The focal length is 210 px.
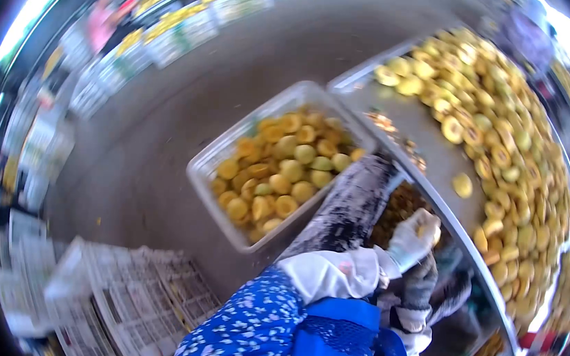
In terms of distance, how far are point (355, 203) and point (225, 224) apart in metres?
0.346

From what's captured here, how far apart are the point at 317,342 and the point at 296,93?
0.719 metres

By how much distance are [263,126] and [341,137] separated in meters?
0.264

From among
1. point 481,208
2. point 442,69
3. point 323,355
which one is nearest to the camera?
point 323,355

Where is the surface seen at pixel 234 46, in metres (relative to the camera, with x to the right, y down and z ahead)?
(-0.365, -0.924, 1.254)

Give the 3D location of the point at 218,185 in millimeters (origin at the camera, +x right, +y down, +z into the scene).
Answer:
(-218, 24, 674)

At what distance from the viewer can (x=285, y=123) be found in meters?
0.683

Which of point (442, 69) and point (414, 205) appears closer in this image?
point (442, 69)

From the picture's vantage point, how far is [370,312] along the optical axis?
23.5 centimetres

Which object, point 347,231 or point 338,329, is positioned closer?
point 338,329

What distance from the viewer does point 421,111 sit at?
1.593ft

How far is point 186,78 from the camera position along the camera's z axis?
3.792 feet

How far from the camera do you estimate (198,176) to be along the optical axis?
2.068 feet

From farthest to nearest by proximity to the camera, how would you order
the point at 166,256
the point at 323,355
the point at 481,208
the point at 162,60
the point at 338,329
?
1. the point at 162,60
2. the point at 166,256
3. the point at 481,208
4. the point at 338,329
5. the point at 323,355

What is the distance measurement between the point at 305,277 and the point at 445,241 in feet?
1.964

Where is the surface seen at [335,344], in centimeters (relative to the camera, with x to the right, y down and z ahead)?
(5.3, 18.3, 17.4)

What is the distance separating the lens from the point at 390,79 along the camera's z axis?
0.474 metres

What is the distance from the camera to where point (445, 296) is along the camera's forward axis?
0.332 metres

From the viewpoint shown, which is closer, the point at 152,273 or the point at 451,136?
the point at 451,136

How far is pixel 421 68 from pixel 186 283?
1.050m

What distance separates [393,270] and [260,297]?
21.9 cm

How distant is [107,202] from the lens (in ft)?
2.926

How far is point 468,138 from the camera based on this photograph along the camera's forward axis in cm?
39.7
